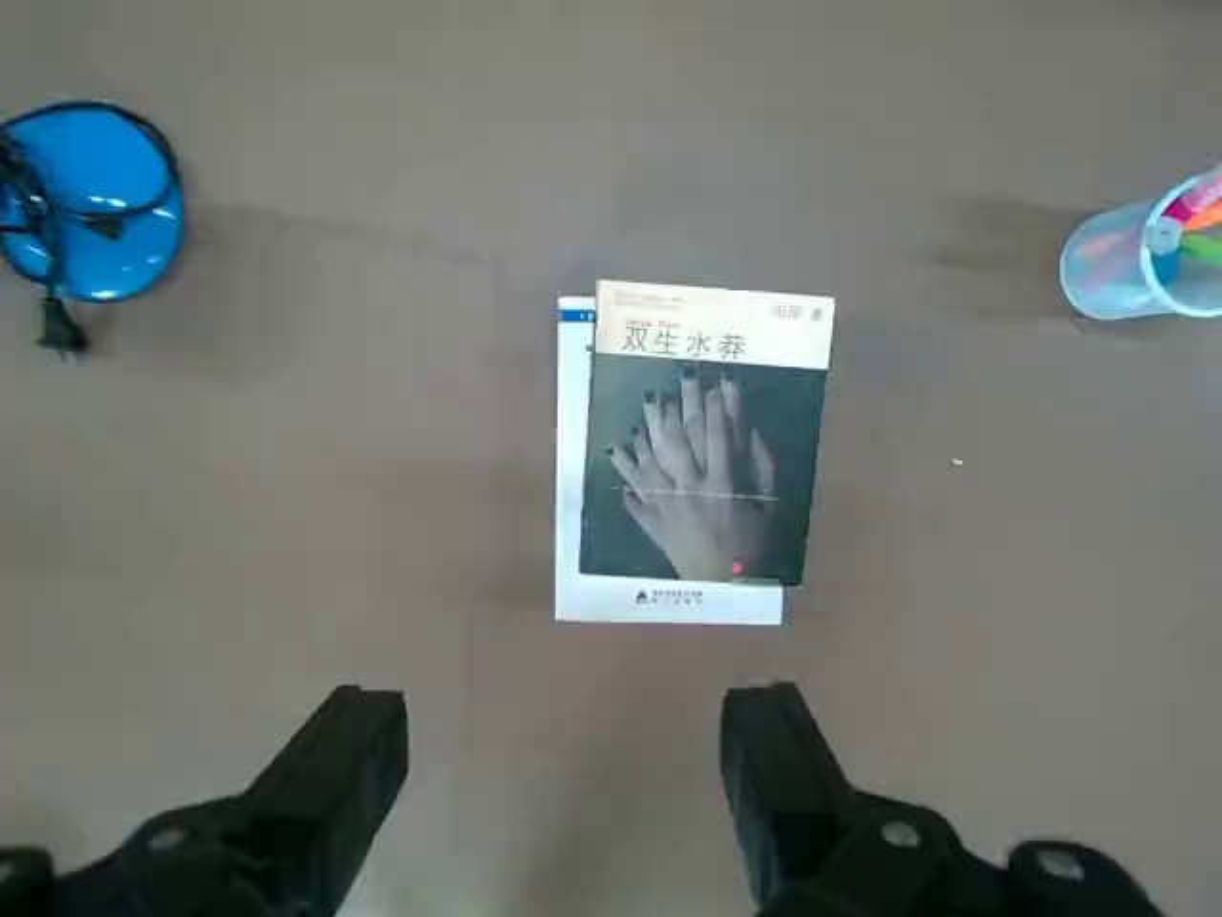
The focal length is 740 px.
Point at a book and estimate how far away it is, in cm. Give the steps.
Location: (707, 381)
Edges: (697, 579), (716, 290)
Size in pixels = sqrt((716 - 697)^2 + (579 - 290)^2) = 290 px
Actual size: about 20.8 cm
Distance from the camera = focal length * actual size / size in pixels = 740 * 20.8 / 290 = 53.1 cm
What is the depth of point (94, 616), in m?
0.598
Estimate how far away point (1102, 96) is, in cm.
55.0
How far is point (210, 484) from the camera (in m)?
0.584
